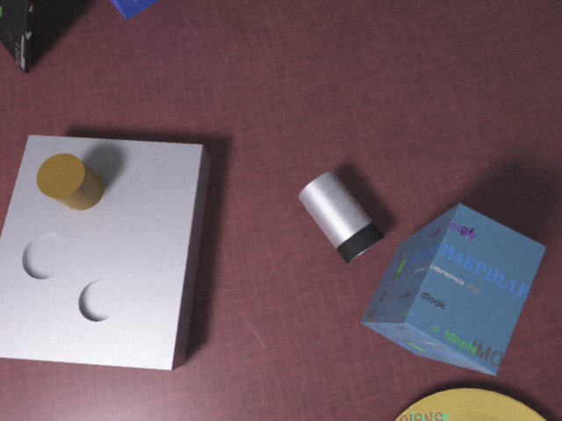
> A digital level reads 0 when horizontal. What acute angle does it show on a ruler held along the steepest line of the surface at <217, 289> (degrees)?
Around 0°
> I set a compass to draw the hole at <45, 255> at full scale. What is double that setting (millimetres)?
Around 32 millimetres
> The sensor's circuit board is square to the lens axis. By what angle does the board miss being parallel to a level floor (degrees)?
Around 16°
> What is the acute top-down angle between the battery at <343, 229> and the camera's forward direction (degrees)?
Around 32°
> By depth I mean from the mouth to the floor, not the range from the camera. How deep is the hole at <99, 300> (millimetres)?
Around 5 millimetres
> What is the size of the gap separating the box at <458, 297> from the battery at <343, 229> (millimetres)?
Around 14 millimetres
